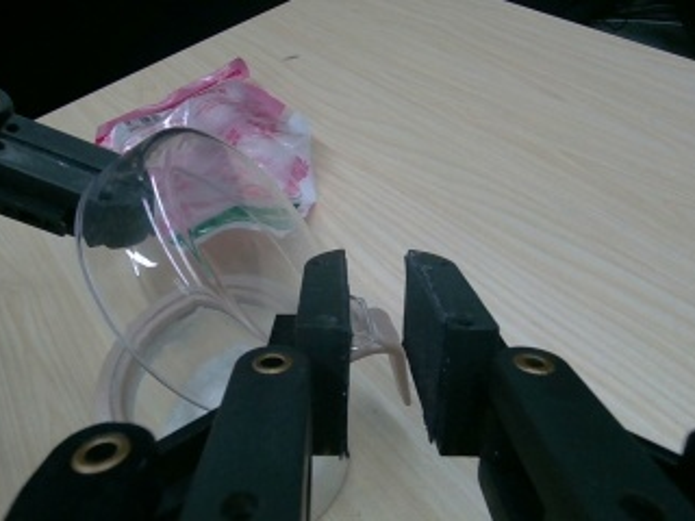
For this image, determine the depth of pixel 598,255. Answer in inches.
About 11.2 in from the camera.
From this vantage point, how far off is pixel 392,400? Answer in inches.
About 9.5 in from the camera.
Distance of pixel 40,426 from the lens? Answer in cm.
Looks like 24.8 cm.
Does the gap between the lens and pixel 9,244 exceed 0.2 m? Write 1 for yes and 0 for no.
1
